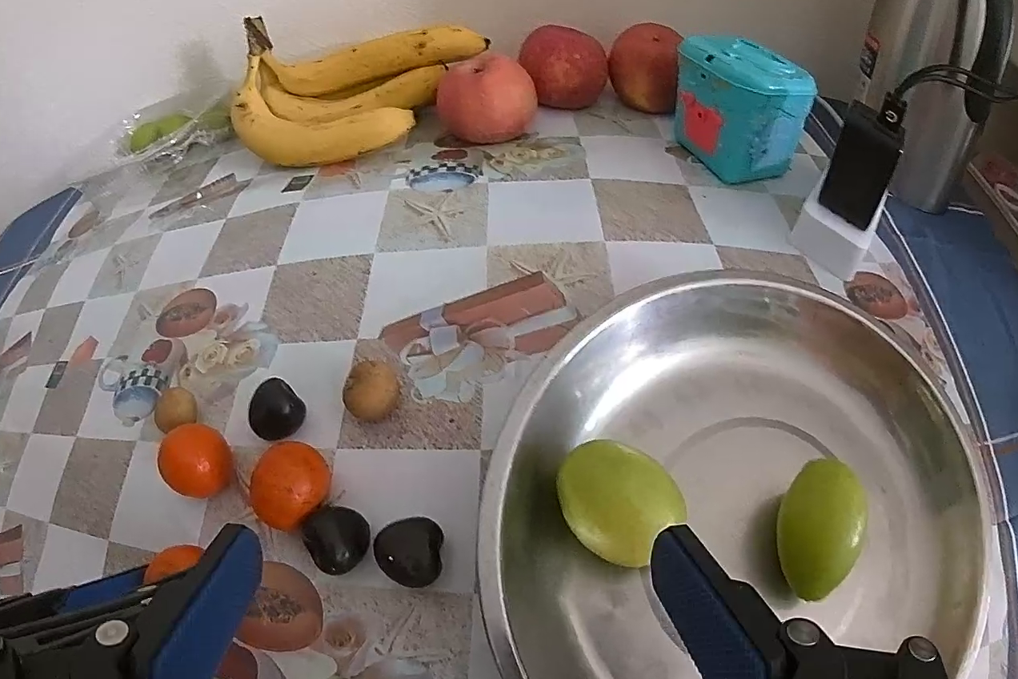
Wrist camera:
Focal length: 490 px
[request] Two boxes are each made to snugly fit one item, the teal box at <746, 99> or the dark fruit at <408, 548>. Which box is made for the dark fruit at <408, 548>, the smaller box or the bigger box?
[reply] the smaller box
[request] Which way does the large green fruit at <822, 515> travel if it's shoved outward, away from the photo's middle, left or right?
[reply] right
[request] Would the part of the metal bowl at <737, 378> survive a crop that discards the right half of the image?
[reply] no
